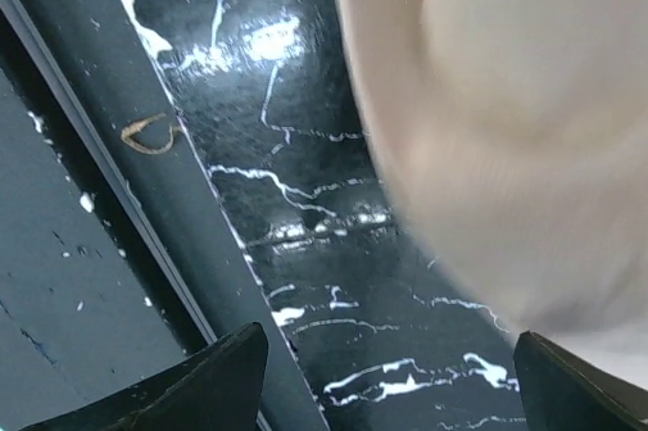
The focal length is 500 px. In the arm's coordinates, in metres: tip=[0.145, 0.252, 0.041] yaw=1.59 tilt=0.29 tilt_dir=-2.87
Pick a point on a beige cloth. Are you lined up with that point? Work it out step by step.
Beige cloth: pixel (581, 126)
Going straight down, the gripper lands at: (393, 277)
Error right in the image: about 0.053 m
Error up in the image: about 0.055 m
Image right, in the arm's axes = (cos(yaw), sin(yaw)) = (cos(1.59), sin(1.59)) = (-0.019, 1.000)
Image up, in the arm's axes = (-sin(yaw), cos(yaw)) = (-1.000, -0.019)
Move = error right * image right + error up * image up = 0.053 * (-0.019, 1.000) + 0.055 * (-1.000, -0.019) = (-0.056, 0.052) m
Target = tip + move = (0.145, 0.252) + (-0.056, 0.052) = (0.089, 0.304) m
Distance to move = sqrt((-0.056)^2 + 0.052^2) = 0.076 m
Lined up (within 0.02 m)? 0.076 >= 0.02, so no
